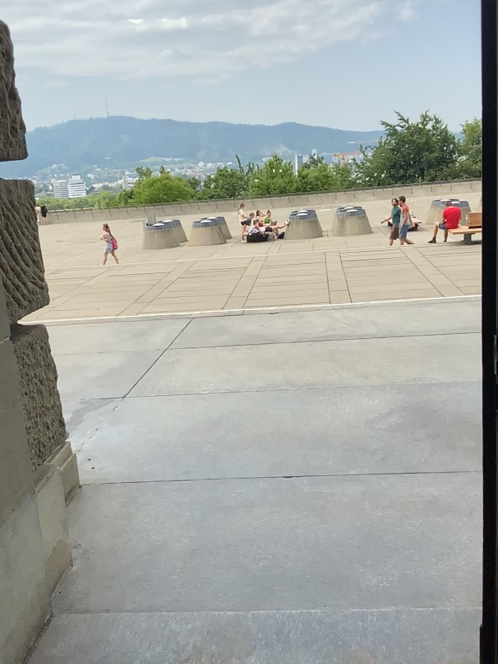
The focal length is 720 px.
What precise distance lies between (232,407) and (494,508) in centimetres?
283

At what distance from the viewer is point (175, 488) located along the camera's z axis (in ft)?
10.8

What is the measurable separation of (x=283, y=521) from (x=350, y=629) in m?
0.76

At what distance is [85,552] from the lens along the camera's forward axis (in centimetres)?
275

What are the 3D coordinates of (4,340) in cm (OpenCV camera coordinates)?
(-74, 3, 216)

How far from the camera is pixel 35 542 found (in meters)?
2.34

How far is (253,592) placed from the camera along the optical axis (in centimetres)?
243

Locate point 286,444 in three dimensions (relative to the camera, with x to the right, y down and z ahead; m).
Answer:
(0.20, 0.59, 3.75)

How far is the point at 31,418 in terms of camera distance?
2.39 metres

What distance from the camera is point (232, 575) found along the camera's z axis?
8.34 feet

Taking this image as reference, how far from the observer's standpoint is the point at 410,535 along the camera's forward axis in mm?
2709

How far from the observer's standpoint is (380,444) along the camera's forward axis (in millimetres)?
3639

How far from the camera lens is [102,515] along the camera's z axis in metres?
3.06

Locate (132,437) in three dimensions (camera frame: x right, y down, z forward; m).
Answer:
(-0.65, 0.59, 3.97)
